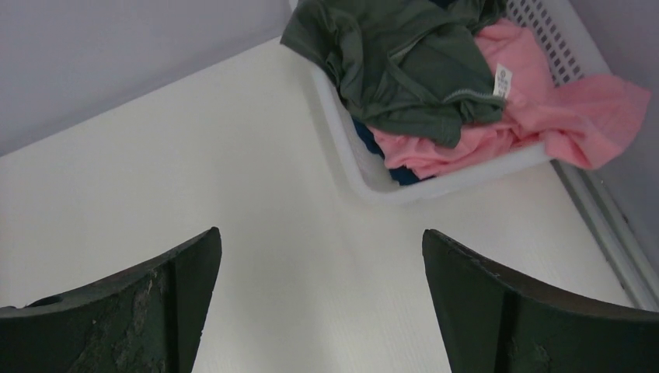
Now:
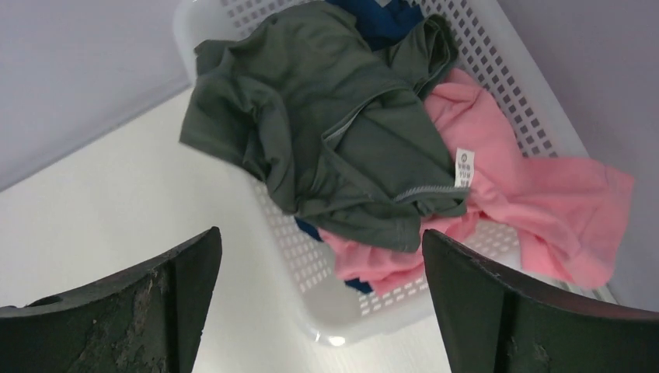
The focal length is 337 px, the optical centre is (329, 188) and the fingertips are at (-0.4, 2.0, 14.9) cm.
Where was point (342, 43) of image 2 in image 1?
out of view
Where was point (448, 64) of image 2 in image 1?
[497, 16]
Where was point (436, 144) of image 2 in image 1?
[479, 62]
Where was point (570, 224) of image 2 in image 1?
[590, 120]
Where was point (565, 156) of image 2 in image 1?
[590, 75]
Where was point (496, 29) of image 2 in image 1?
out of view
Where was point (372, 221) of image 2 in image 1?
[422, 117]
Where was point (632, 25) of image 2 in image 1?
out of view
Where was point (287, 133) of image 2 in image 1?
[360, 49]
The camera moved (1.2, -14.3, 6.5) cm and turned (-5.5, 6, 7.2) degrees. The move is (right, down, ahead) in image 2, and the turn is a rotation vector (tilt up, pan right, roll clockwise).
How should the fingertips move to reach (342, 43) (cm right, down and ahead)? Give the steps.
In image 1: out of view, so can't triangulate
Depth by eye ≈ 32.4 cm
Right of the camera ≈ 1.2 cm
Down from the camera ≈ -14.1 cm
Offset = (right, down, depth) − fingertips = (1.2, -14.1, 32.4) − (-0.4, 2.0, 14.9) = (1.6, -16.1, 17.5) cm
Between the fingers? no
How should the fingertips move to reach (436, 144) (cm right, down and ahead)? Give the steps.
In image 1: (479, 62)
Lens distortion: small
Without the rotation = (479, 62) rotated by (5.5, -6, -7.2) degrees = (425, 13)
Parallax in y = 13 − 144 = -131 px
Pixels from centre = 13 − 188 = -175 px
Depth = (focal length × move down − pixels from centre × move ahead) / parallax = (337 × (-14.3) − (-175) × 6.5) / (-131) = (-4819.1 − (-1137.5)) / (-131) = -3681.6 / (-131) = 28.1 cm
Right of the camera = (x − centre x) × depth / focal length = (436 − 329) × 28.1 / 337 = 8.9 cm
Down from the camera = (y − centre y) × depth / focal length = (144 − 188) × 28.1 / 337 = -3.7 cm
Offset = (right, down, depth) − fingertips = (8.9, -3.7, 28.1) − (-0.4, 2.0, 14.9) = (9.3, -5.7, 13.2) cm
Between the fingers? no
